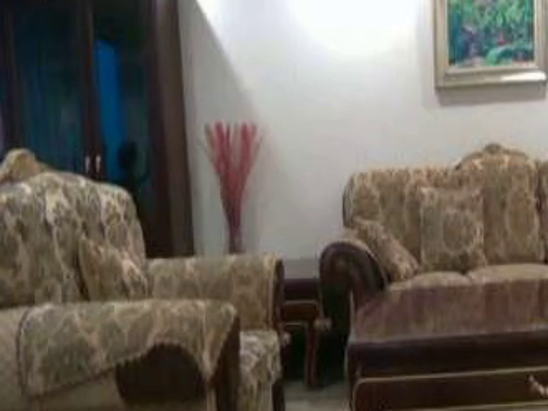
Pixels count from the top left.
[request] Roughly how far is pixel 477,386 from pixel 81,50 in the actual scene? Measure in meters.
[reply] 3.002 meters.
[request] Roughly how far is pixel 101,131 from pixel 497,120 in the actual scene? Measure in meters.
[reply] 2.641 meters.
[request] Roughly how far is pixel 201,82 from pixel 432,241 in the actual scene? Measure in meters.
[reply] 1.855 meters.
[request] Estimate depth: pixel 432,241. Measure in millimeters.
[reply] 3211 millimeters.
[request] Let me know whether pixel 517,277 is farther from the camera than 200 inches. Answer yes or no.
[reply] No.
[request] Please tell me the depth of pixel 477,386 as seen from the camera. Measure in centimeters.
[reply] 169.1 centimeters.
